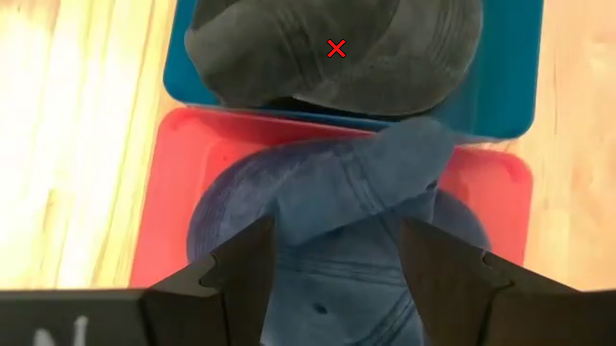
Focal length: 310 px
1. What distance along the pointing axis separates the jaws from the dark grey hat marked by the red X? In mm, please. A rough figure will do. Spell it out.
one hundred thirteen millimetres
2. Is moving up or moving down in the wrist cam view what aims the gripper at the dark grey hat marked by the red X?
up
